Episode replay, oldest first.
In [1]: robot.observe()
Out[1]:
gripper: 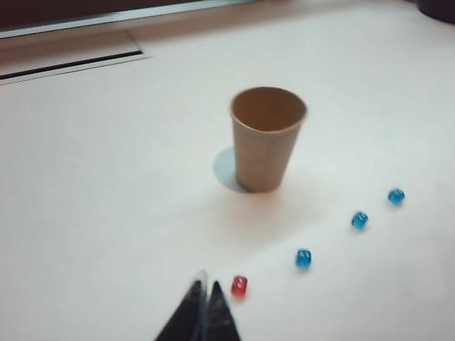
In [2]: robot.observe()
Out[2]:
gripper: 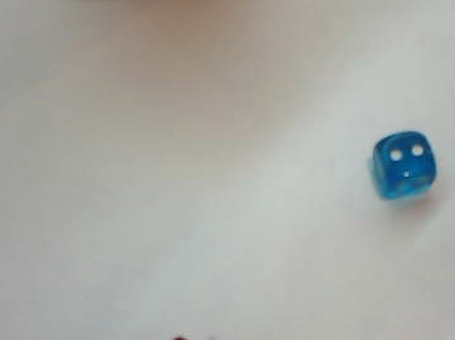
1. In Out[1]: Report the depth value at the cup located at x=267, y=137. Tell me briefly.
About 310 millimetres.
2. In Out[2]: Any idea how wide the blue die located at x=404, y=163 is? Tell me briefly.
Somewhere near 14 millimetres.
